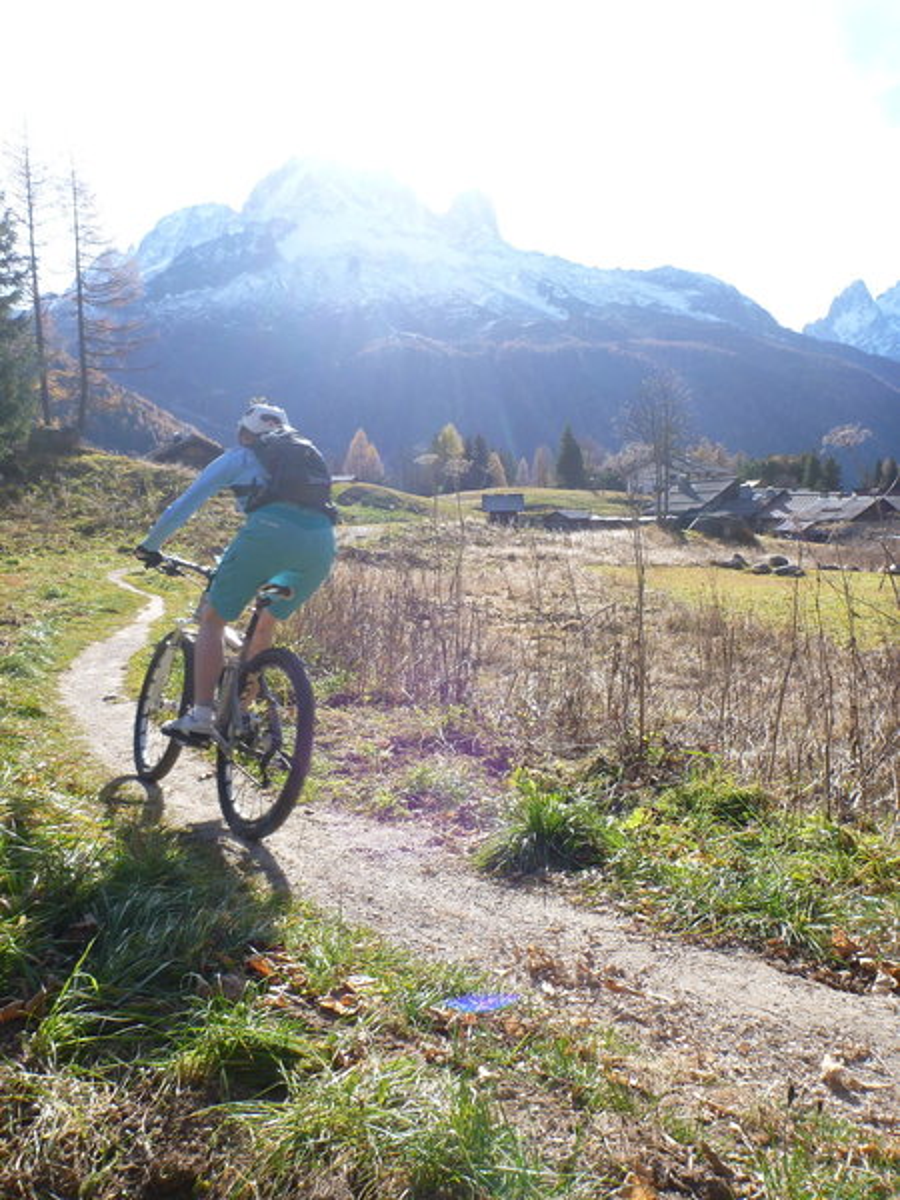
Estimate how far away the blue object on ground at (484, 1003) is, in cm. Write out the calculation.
Edge pixels: (442, 1004), (516, 1002)
Physical size ≈ 28.9 cm
Size in pixels = √((516 - 442)² + (1004 - 1002)²) = 74 px
Focal length ≈ 790 px
Distance = focal length × physical size / size in pixels = 790 × 28.9 / 74 = 308.5 cm
